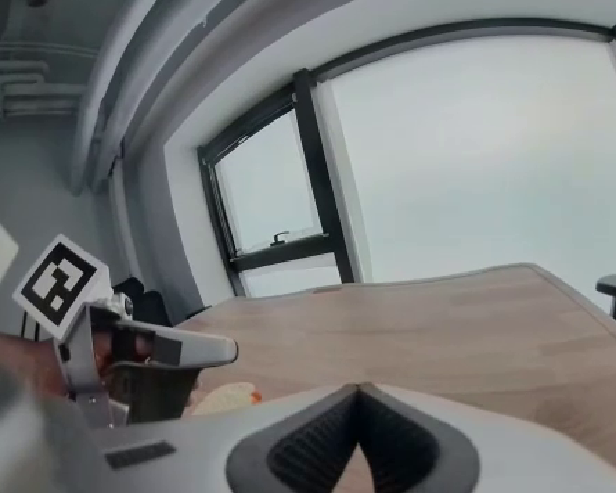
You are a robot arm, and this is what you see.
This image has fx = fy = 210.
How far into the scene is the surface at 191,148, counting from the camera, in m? 1.445 m
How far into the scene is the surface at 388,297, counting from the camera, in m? 0.517 m
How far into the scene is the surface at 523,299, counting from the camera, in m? 0.263 m
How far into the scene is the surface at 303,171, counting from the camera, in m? 1.153 m
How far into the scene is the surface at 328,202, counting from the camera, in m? 1.009 m
